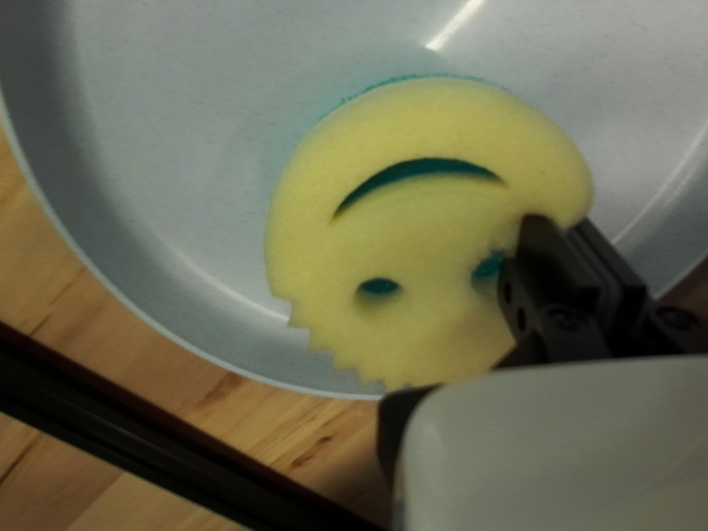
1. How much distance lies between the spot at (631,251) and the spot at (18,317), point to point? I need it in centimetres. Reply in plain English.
I'd say 24.1 cm.
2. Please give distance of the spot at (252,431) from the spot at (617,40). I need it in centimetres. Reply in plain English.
I get 21.5 cm.
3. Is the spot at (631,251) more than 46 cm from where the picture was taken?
no
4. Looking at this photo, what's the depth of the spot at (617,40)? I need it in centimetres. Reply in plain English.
It's about 17.5 cm away.
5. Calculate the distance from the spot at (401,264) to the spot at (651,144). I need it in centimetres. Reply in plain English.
Looks like 11.3 cm.
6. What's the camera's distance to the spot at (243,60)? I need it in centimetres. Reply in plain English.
16.3 cm from the camera.
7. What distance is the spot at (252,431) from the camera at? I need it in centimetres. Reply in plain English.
Its depth is about 24.4 cm.
